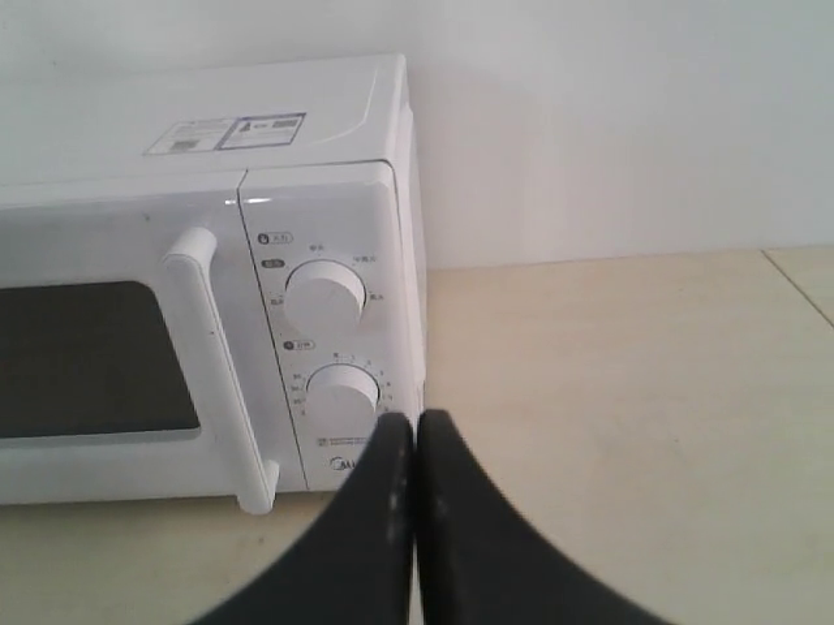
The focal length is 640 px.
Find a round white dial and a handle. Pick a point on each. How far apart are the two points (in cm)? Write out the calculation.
Round white dial: at (326, 293), depth ≈ 35.2 cm
Handle: at (206, 358), depth ≈ 35.9 cm
Gap in the image plane ≈ 7.7 cm
Depth gap = 35.9 − 35.2 = 0.7 cm
Straight-line distance = √(gap in the image plane² + depth gap²) = √(7.7² + 0.7²) = 7.7 cm
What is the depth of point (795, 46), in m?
0.596
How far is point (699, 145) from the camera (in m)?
0.656
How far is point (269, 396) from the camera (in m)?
0.416
